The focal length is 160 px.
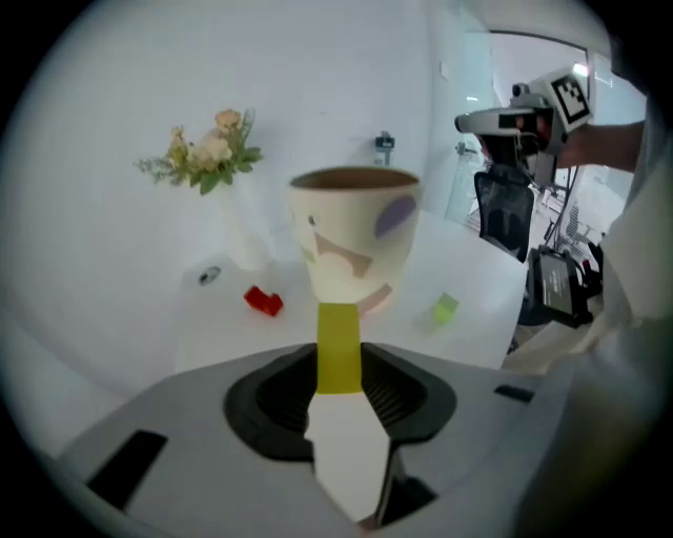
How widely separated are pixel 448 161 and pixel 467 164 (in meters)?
0.149

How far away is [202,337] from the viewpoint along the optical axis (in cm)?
22.7

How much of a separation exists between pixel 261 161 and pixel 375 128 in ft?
1.405

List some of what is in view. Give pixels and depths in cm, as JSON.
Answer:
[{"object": "slim yellow plastic block", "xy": [338, 346], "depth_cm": 9.9}, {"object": "round cream container", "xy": [352, 231], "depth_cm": 15.1}]

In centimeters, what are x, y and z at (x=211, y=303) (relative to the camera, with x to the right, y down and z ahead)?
(-27.0, 7.7, 28.5)

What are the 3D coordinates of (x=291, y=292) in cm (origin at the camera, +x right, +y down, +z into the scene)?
(-8.8, 4.9, 29.6)

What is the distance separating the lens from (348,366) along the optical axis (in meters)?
0.093

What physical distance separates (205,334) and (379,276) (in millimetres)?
320

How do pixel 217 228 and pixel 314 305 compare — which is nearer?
pixel 314 305

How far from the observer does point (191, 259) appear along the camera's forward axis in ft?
1.218

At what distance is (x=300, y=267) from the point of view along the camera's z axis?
1.141ft

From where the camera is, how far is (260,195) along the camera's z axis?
1.320 feet

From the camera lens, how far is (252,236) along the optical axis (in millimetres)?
306

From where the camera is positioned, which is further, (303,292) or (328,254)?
(303,292)

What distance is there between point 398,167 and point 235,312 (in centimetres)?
80.6

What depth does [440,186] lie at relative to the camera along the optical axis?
912 mm

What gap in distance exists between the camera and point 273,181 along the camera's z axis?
40.2cm

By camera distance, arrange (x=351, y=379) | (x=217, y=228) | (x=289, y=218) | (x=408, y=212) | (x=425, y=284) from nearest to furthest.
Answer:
(x=351, y=379) < (x=408, y=212) < (x=425, y=284) < (x=217, y=228) < (x=289, y=218)
